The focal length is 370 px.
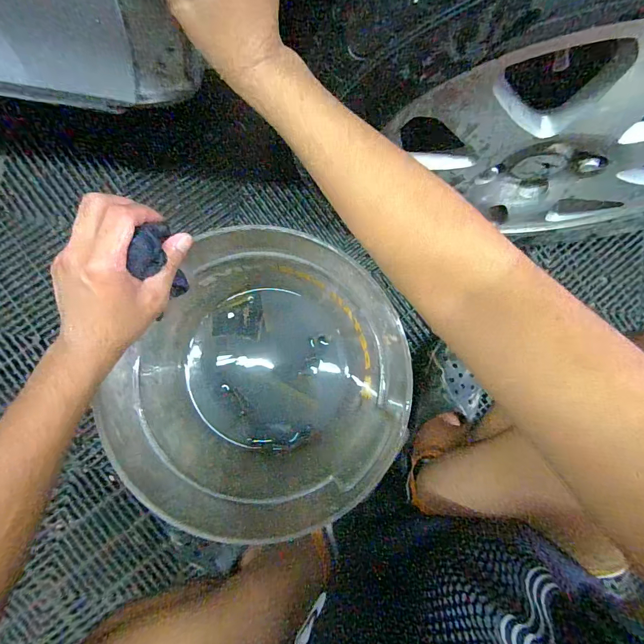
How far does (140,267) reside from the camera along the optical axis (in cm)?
31.2

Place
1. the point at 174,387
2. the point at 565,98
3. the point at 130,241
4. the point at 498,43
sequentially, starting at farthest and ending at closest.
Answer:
the point at 174,387, the point at 565,98, the point at 130,241, the point at 498,43

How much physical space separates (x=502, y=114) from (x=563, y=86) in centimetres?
5.4

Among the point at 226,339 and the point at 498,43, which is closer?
the point at 498,43

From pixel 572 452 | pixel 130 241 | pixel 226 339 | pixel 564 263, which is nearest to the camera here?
pixel 572 452

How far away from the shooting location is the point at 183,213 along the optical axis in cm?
66.5

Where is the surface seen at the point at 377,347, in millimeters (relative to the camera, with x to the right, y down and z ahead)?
(68, 31, 460)

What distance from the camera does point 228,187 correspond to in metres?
0.67

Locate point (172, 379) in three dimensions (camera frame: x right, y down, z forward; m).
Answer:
(-0.211, 0.081, 0.525)

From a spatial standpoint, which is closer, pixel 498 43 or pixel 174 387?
pixel 498 43

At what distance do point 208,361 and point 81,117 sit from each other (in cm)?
45.2

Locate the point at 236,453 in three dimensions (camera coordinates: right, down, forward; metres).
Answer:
(-0.127, 0.193, 0.551)

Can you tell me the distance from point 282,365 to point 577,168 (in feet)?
1.56

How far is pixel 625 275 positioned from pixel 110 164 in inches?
38.61

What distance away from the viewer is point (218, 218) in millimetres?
671

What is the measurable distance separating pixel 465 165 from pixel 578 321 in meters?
0.28

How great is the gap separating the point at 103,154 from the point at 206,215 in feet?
0.64

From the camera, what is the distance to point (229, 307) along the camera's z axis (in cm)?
60.5

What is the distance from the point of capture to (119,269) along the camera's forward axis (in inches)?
11.72

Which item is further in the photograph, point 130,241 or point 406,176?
point 130,241

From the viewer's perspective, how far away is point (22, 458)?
0.876 ft

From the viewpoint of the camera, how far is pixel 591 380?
0.636 ft

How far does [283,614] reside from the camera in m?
0.32
